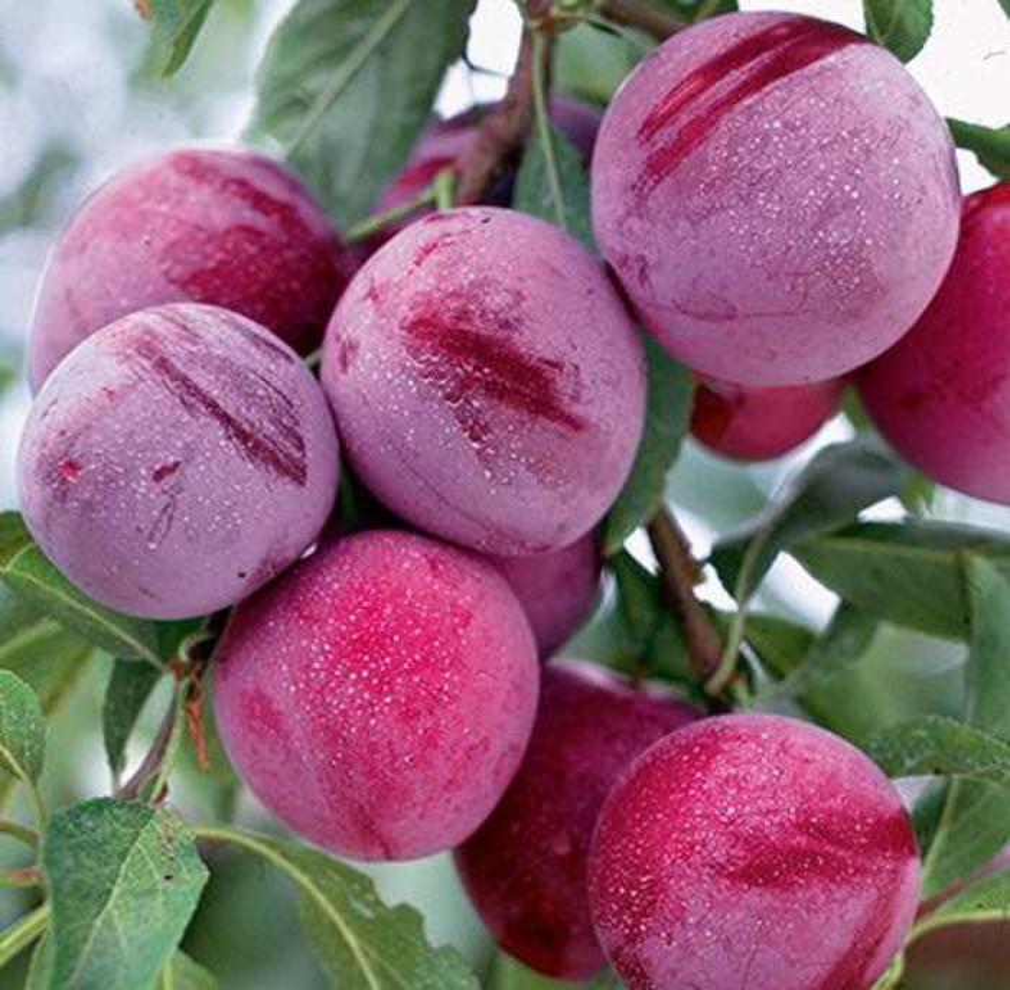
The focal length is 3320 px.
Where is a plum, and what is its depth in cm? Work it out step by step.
Position in the image: (775, 198)
Endpoints: (686, 31), (862, 362)
Apparent size = √((862 - 686)² + (362 - 31)²) = 375 px
Real size ≈ 5.4 cm
Depth = focal length · real size / apparent size = 3320 · 5.4 / 375 = 47.8 cm
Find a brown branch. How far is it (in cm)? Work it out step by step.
Position in the image: (684, 593)
Endpoints: (660, 508), (710, 676)
Apparent size = √((710 - 660)² + (676 - 508)²) = 175 px
Real size ≈ 2.9 cm
Depth = focal length · real size / apparent size = 3320 · 2.9 / 175 = 55.0 cm
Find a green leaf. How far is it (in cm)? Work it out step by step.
Position in the image: (651, 445)
Endpoints: (616, 552), (674, 361)
Apparent size = √((674 - 616)² + (552 - 361)²) = 200 px
Real size ≈ 3.1 cm
Depth = focal length · real size / apparent size = 3320 · 3.1 / 200 = 51.5 cm
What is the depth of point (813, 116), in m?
0.47
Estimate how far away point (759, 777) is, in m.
0.48
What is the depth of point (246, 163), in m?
0.53
